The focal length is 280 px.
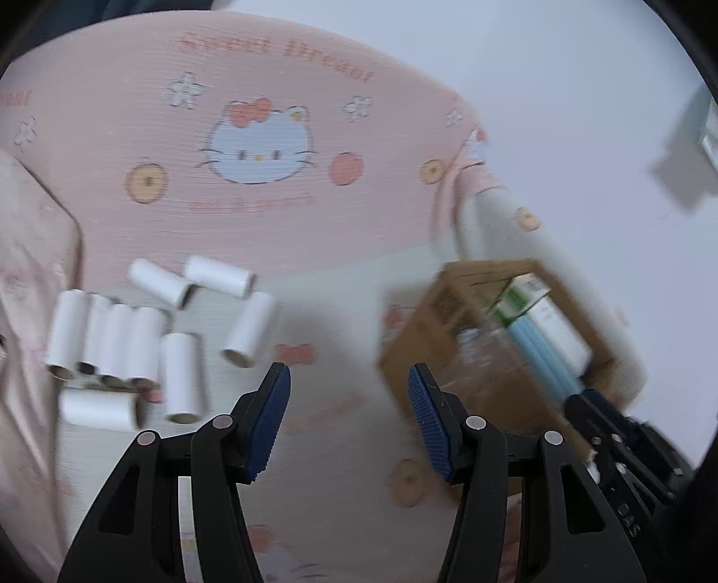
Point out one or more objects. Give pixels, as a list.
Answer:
- Hello Kitty blanket [260,148]
- pale pink cushion [27,251]

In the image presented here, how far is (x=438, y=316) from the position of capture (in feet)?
0.88

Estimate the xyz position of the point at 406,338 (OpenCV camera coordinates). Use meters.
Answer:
(0.060, 0.043, 0.316)

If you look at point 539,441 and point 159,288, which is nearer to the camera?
point 539,441

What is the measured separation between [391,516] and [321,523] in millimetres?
83

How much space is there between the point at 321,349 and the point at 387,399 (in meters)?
0.11

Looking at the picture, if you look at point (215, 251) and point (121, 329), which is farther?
point (215, 251)

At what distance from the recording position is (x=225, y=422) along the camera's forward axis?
0.07 metres

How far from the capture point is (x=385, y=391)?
0.36m

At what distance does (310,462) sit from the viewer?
11.10 inches

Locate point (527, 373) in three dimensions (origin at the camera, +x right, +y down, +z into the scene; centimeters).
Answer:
(14.6, 6.1, 19.6)

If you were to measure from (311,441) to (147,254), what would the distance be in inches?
14.26

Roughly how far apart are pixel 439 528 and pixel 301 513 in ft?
0.56

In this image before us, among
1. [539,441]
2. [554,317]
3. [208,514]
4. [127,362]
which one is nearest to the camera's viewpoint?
[208,514]

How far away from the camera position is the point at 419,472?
0.29 meters

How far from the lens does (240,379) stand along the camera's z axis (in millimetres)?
308

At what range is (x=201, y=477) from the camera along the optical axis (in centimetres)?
5.1

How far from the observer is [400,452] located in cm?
31.0
